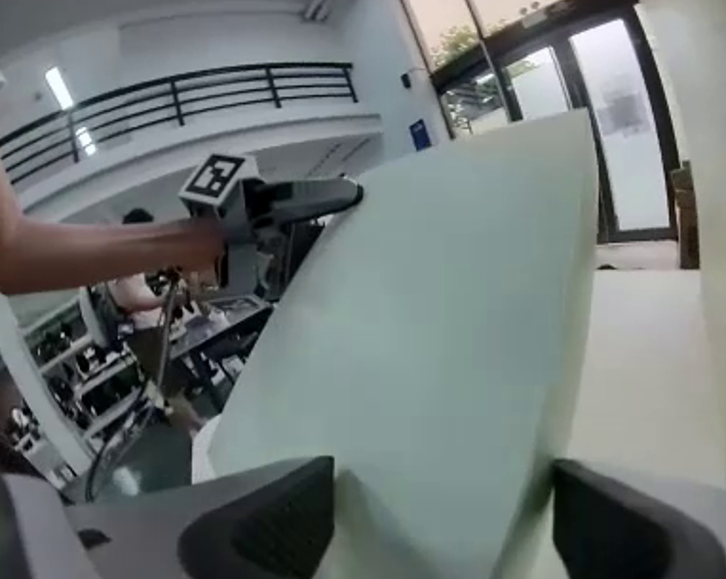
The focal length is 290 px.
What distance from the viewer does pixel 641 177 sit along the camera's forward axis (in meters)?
1.93

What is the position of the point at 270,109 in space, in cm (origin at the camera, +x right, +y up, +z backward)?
(-136.4, 247.7, -374.5)

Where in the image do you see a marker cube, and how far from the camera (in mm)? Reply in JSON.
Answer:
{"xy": [215, 183], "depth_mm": 277}

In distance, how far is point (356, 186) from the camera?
0.26 metres

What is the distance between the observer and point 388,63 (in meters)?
3.67

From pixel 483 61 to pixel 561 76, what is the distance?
100.2cm

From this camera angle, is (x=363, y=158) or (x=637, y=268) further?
(x=363, y=158)

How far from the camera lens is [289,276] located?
0.30 m

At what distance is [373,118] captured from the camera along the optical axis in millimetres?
4287

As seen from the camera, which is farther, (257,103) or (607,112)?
(257,103)

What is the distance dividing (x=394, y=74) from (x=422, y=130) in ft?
3.19

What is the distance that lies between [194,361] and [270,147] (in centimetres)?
303.7

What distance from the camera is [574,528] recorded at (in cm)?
5.0

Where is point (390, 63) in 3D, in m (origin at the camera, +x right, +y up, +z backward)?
(0.225, 3.288, -3.646)

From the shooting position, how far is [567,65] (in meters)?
2.11

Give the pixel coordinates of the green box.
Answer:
[424, 392]

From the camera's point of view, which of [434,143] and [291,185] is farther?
[434,143]

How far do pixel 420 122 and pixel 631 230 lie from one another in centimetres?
304.4

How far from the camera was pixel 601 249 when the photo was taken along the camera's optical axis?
2.37m
